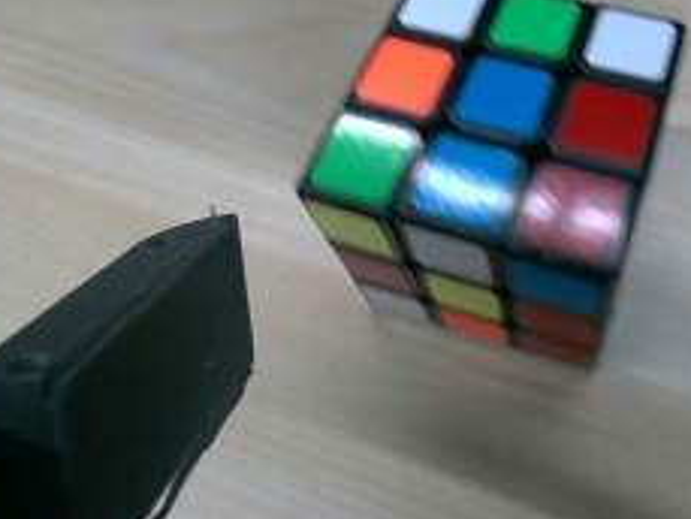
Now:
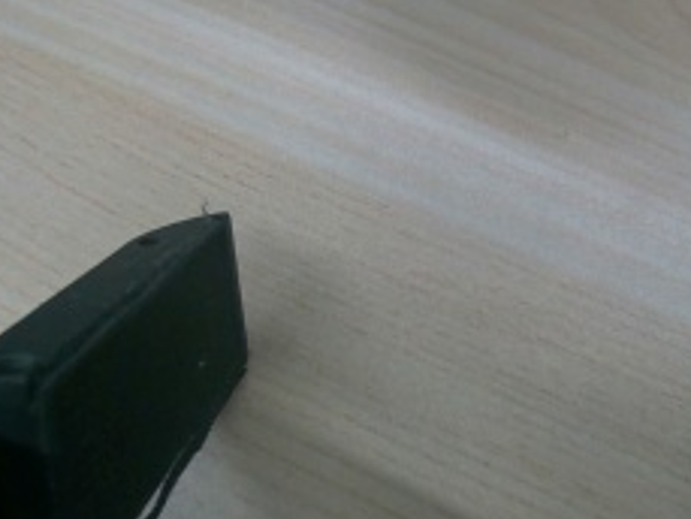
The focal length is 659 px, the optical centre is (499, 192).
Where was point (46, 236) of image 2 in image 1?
[50, 294]
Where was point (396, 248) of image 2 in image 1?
[273, 281]
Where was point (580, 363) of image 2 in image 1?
[385, 341]
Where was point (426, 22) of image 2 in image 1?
[294, 130]
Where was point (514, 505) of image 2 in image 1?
[343, 426]
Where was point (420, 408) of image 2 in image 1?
[288, 376]
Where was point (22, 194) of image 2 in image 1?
[32, 268]
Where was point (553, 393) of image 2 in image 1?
[368, 360]
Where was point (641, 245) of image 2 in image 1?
hidden
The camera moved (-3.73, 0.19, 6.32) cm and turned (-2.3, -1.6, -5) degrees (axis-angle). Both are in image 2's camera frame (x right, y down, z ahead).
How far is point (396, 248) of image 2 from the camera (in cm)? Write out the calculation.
Match in image 1: (273, 281)
Lens distortion: small
Without the rotation = (273, 281) rotated by (2.3, 1.6, 5) degrees = (289, 235)
Disparity in x = 289 - 396 = -107 px
Pixels from centre = 289 - 499 = -210 px
Depth = (focal length * move right - pixels from centre * move ahead) / disparity = (659 * (-3.73) - (-210) * 6.32) / (-107) = (-2458.07 - (-1327.2)) / (-107) = -1130.87 / (-107) = 10.6 cm
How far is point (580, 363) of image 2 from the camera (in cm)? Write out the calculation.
Match in image 1: (385, 341)
Lens distortion: small
Without the rotation = (385, 341) rotated by (2.3, 1.6, 5) degrees = (393, 303)
Disparity in x = 393 - 580 = -187 px
Pixels from centre = 393 - 499 = -106 px
Depth = (focal length * move right - pixels from centre * move ahead) / disparity = (659 * (-3.73) - (-106) * 6.32) / (-187) = (-2458.07 - (-669.92)) / (-187) = -1788.15 / (-187) = 9.6 cm
